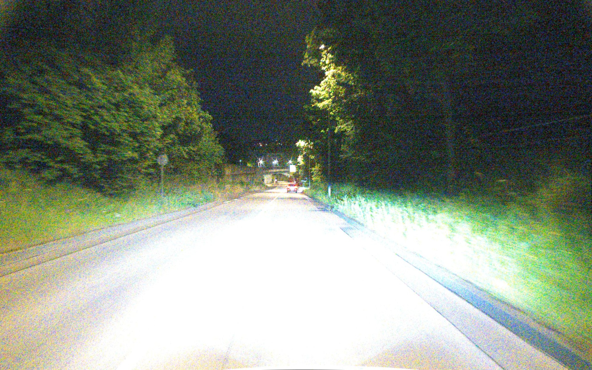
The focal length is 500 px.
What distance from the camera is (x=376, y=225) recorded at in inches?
564

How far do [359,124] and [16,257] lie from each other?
21583 mm

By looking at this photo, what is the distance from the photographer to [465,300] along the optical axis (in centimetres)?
663

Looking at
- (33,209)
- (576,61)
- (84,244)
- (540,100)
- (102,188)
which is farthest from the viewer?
(540,100)

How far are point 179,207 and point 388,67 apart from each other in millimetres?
13164

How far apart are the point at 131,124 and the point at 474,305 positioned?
52.7ft

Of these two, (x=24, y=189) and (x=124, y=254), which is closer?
(x=124, y=254)

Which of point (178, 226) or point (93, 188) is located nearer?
point (178, 226)

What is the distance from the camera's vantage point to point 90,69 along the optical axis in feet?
62.8

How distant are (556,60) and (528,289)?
545 inches

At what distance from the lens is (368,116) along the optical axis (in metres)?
29.3

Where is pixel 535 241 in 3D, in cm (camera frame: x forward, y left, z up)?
(751, -353, -85)

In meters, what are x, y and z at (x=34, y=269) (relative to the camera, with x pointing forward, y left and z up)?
(8.68, 4.63, -1.45)

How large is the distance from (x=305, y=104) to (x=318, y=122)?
219 cm

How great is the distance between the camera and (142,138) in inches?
809

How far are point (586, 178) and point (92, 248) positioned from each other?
10.3 metres

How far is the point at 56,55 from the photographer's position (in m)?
16.0

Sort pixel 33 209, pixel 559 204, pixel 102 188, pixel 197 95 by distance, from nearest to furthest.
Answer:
pixel 559 204
pixel 33 209
pixel 102 188
pixel 197 95

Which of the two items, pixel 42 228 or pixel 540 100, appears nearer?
pixel 42 228

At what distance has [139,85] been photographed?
65.6 feet

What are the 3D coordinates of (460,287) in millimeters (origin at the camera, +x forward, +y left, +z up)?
(6994, -2242, -1409)

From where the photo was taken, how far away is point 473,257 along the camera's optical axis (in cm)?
767

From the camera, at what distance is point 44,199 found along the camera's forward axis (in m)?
14.6
